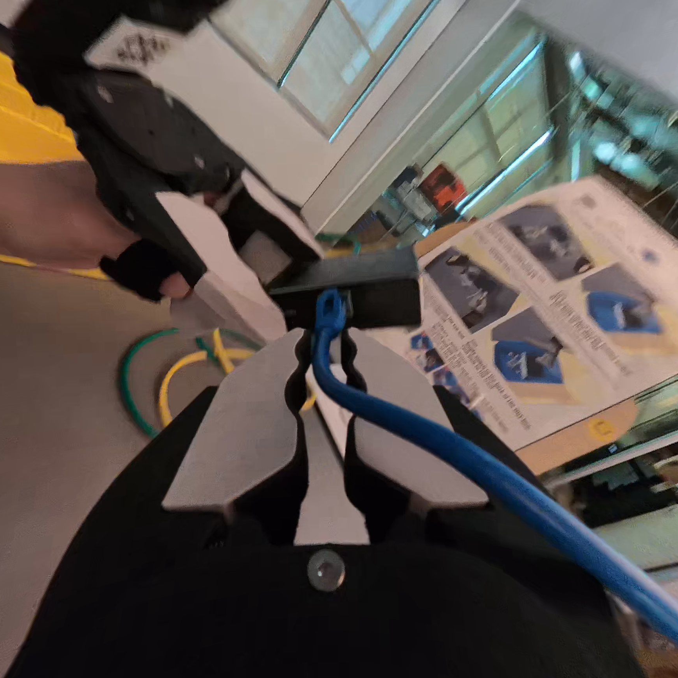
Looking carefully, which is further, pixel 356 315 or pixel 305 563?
pixel 356 315

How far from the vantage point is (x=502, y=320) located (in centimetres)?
41.3

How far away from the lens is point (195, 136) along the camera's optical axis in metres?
0.173

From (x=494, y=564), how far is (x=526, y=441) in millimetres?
376

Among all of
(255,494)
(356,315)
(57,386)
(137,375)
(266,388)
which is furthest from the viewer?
(137,375)

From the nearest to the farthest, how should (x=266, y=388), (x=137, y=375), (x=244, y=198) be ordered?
(x=266, y=388) < (x=244, y=198) < (x=137, y=375)

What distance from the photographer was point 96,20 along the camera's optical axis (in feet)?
0.403

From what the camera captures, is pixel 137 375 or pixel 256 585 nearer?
pixel 256 585

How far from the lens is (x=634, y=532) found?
3.389 m

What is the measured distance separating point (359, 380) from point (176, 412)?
302 mm

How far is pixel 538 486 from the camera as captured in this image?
0.204 ft

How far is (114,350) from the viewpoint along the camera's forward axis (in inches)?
12.77

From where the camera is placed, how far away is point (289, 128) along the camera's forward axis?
2887mm

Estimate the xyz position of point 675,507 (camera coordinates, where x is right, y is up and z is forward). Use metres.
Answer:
(3.605, -1.825, 3.426)

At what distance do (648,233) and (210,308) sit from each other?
0.581 meters

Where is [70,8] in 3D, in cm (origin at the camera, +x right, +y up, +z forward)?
(-10.3, 12.6, 12.2)

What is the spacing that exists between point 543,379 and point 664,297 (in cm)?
17.1

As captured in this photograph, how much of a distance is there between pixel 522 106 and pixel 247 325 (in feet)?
17.789

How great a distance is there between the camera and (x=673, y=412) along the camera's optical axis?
4062 mm

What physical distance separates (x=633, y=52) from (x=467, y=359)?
10.262 ft

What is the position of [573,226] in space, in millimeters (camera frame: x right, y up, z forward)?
(311, 148, 437)

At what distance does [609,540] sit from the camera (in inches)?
136.13

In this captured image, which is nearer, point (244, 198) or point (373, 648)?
point (373, 648)
